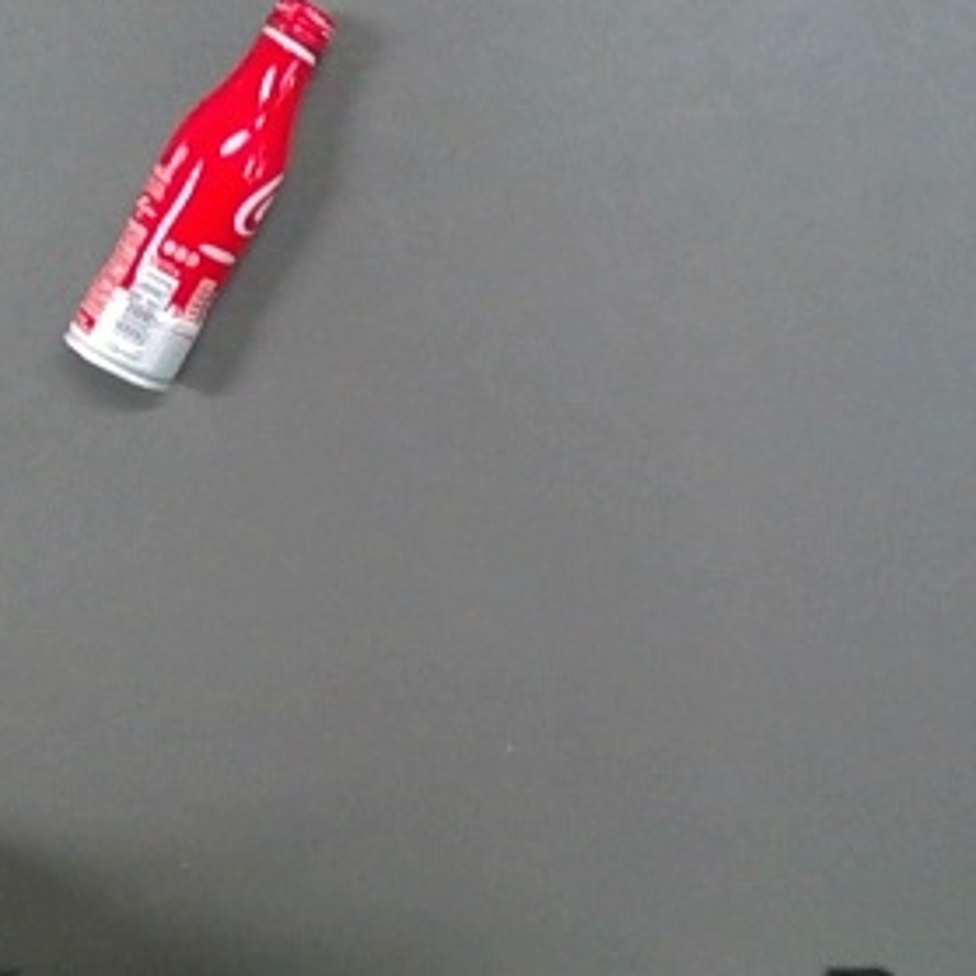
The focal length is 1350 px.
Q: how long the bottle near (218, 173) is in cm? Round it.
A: 19 cm
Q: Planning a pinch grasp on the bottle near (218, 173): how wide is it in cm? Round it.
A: 5 cm
